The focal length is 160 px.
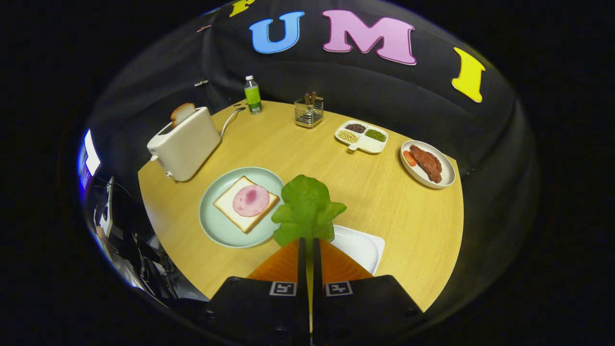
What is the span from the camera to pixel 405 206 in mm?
312

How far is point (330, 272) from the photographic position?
0.290ft

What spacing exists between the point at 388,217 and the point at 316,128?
15.56 inches

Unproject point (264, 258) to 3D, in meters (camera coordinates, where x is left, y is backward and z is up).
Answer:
(0.086, -0.243, -0.166)

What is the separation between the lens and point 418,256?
0.230 metres

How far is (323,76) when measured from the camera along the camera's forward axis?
0.496m

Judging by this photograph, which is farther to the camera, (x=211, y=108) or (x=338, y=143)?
(x=211, y=108)

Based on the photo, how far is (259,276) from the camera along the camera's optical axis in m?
0.080

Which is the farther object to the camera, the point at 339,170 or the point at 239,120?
the point at 239,120

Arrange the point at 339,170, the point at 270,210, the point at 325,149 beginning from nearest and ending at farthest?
1. the point at 270,210
2. the point at 339,170
3. the point at 325,149

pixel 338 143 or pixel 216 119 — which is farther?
pixel 216 119

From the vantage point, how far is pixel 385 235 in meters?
0.272

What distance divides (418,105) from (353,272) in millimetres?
608

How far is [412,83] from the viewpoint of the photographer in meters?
0.353

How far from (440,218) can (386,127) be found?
44.3 centimetres

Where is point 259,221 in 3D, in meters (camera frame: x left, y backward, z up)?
(0.101, -0.280, -0.093)

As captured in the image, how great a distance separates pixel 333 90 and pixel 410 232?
1.995 feet

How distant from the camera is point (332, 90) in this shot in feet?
1.746

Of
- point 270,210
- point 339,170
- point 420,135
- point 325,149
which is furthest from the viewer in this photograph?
point 420,135

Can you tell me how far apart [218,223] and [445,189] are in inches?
22.99

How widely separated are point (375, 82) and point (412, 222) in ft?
1.715

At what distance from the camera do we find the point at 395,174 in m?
0.375

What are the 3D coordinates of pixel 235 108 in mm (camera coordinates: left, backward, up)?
(400, -673, 424)
